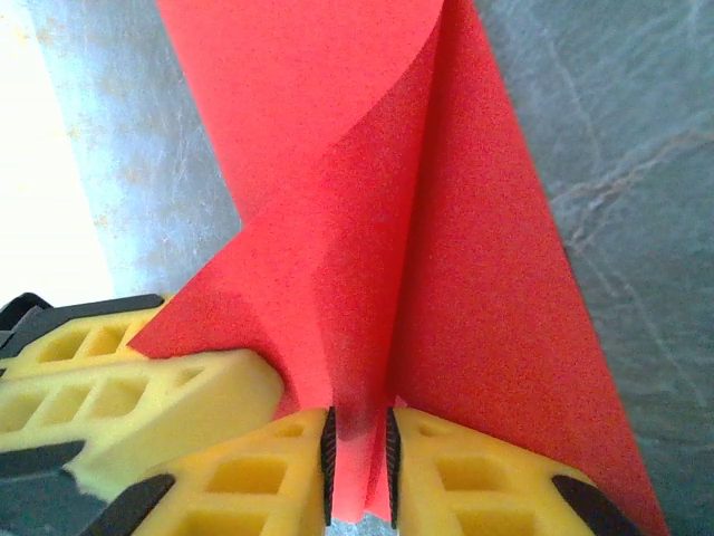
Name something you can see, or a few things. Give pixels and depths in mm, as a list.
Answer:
- paper (480, 279): 67 mm

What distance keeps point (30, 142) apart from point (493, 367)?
0.766m

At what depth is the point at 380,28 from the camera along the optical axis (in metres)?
0.071

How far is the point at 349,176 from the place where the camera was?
7.0 centimetres

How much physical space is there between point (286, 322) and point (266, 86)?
0.191 feet

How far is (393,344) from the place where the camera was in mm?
88

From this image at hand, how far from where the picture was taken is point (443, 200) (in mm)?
69

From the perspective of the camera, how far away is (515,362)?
66 mm

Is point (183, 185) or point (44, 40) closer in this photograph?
point (183, 185)

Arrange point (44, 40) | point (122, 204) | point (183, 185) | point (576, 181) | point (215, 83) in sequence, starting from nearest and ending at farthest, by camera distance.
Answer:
point (576, 181) → point (215, 83) → point (183, 185) → point (122, 204) → point (44, 40)

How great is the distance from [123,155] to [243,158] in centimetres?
21.5

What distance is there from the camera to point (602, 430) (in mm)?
58

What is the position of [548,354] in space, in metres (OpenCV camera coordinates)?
(0.026, 0.013, 0.062)

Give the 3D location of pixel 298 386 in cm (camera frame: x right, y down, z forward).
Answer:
(-1.5, 2.9, 10.4)

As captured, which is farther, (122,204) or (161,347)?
(122,204)

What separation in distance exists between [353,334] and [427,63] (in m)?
0.049

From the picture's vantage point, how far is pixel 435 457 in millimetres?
70

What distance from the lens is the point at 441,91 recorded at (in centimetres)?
6.4
